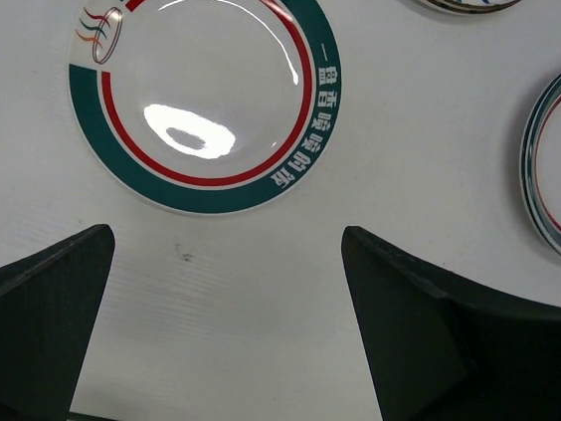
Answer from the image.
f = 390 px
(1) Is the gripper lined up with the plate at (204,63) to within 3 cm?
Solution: No.
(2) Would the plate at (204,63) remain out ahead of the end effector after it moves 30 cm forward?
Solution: No.
